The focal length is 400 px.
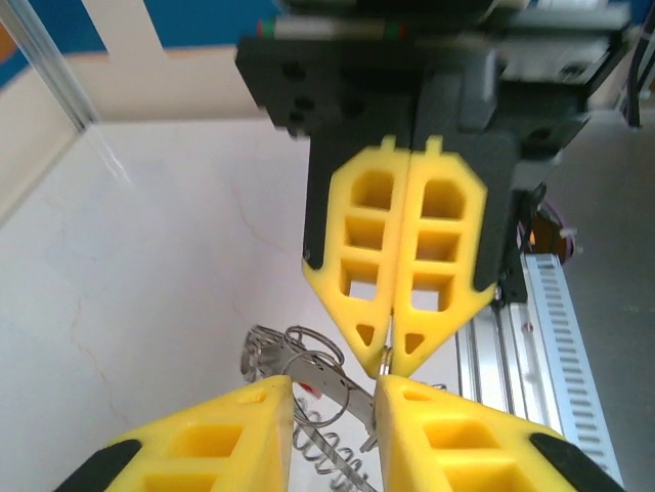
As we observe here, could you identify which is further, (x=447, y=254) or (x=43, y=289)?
(x=43, y=289)

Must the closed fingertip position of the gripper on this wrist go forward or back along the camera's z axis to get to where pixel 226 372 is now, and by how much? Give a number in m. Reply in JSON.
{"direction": "forward", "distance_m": 0.354}

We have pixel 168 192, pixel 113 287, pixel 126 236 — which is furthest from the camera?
pixel 168 192

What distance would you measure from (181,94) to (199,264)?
41.1 cm

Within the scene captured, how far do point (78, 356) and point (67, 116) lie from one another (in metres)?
0.572

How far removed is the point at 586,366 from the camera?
0.406 m

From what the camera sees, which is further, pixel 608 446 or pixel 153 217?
pixel 153 217

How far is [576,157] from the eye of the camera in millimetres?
605

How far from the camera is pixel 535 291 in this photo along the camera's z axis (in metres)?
0.467

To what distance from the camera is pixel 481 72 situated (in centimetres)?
9.8

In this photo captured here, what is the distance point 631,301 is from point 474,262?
1.512 ft

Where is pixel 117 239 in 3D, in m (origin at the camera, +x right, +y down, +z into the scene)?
(-0.318, -0.009, 0.603)

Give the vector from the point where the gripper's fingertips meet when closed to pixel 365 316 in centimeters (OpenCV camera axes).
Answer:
(0.9, -1.6, 1.6)

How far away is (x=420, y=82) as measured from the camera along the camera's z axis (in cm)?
10.2

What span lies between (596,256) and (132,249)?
622 millimetres

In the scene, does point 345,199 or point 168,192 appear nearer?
point 345,199

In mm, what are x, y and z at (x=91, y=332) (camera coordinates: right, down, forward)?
(-297, 109, 501)

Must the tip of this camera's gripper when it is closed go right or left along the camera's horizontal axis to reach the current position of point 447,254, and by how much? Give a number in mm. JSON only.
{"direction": "right", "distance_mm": 31}

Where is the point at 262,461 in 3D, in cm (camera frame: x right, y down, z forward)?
(-1.0, 3.3, 6.1)

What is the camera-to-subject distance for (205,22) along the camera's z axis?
0.670 meters

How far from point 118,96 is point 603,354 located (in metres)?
0.912

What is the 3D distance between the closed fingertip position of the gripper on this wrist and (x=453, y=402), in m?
0.029

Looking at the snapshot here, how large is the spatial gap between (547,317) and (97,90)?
2.905 feet

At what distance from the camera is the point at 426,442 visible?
6.3cm

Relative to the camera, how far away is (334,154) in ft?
0.351

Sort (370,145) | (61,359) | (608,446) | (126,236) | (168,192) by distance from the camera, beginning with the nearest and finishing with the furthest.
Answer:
(370,145) < (608,446) < (61,359) < (126,236) < (168,192)

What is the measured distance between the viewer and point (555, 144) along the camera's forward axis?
13.1cm
